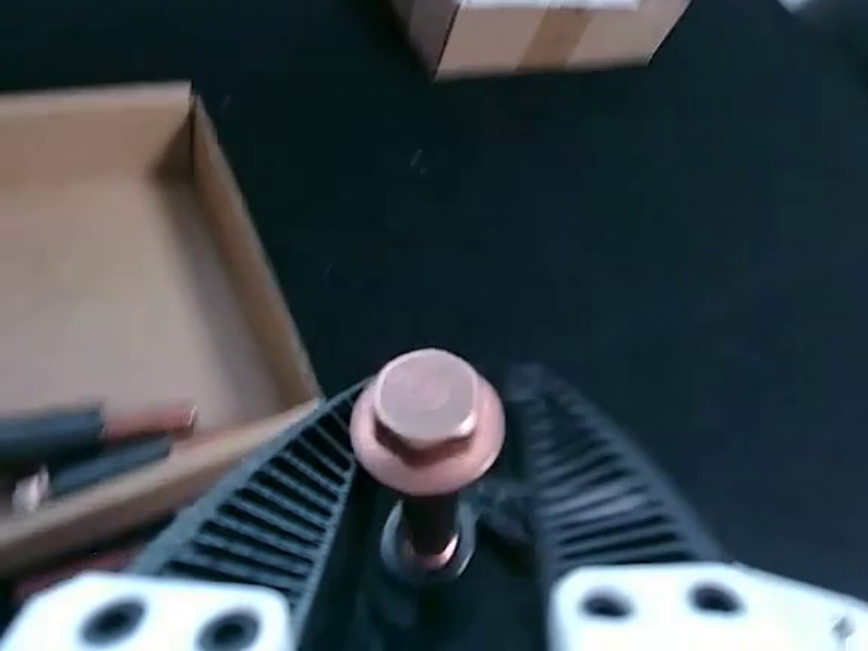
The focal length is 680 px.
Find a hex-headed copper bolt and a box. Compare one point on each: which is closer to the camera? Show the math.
Hex-headed copper bolt: at (427, 420), depth ≈ 9.9 cm
Box: at (142, 296), depth ≈ 31.4 cm
Comparison: 9.9 < 31.4
Closer: hex-headed copper bolt
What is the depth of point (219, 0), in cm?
49.4
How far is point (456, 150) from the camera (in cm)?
46.5
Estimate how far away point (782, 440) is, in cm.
38.7
